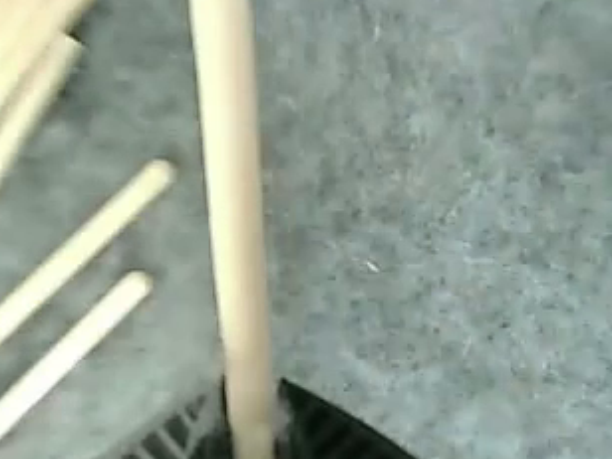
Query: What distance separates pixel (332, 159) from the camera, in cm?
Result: 19.8 cm.
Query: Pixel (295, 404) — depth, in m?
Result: 0.127 m.
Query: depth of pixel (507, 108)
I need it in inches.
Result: 7.6 in.
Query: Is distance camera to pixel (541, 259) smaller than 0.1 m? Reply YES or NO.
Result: NO.
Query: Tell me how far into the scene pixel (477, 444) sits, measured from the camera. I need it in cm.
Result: 21.0 cm.
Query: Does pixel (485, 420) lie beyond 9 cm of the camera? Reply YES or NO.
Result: YES.
